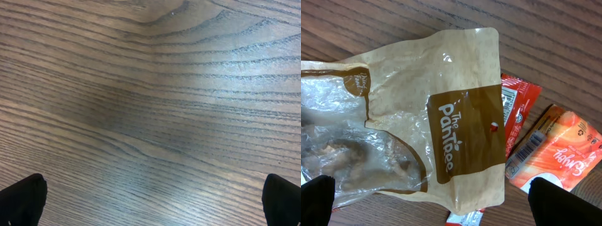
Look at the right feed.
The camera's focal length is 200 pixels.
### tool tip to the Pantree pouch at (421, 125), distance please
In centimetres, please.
5.9

